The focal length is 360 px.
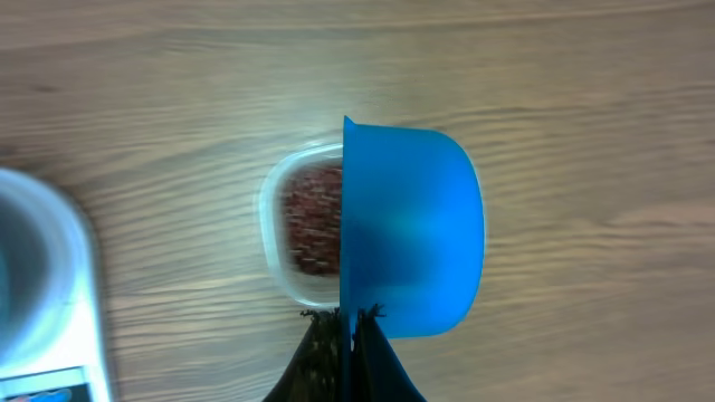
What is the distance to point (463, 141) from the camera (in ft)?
1.118

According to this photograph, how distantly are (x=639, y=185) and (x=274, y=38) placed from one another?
386 millimetres

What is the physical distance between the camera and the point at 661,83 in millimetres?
368

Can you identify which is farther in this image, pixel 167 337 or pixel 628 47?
pixel 628 47

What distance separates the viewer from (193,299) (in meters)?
0.310

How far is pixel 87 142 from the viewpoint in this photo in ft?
0.981

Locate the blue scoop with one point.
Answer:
(413,228)

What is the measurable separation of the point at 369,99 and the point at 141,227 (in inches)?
8.90

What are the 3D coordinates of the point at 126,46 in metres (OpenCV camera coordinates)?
(-0.192, -0.129, 0.303)

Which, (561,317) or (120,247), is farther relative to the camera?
(561,317)

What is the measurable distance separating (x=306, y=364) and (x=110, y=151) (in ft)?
1.034

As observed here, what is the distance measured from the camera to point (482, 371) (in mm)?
344

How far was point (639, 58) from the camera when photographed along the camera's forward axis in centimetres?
36.5

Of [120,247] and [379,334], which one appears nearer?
[379,334]

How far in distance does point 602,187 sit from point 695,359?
0.675 feet

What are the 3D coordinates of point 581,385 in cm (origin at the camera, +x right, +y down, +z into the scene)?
(22.6, 18.6, 35.6)

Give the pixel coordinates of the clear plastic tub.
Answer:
(272,228)

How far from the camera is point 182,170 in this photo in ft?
1.013

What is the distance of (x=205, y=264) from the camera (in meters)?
0.311
